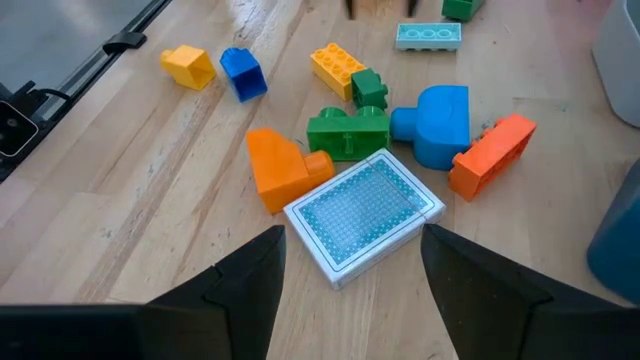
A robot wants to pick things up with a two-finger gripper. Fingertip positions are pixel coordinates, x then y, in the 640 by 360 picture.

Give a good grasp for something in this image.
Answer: [[220, 89], [266, 68]]

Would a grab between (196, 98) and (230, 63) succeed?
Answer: No

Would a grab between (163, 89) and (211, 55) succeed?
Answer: Yes

